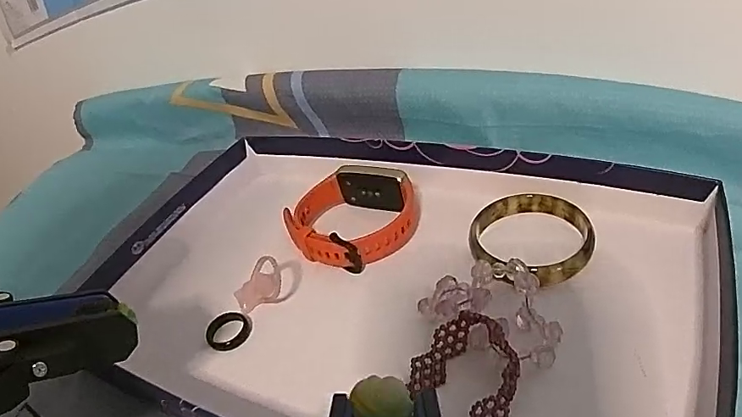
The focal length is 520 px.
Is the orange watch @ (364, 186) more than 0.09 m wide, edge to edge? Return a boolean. false
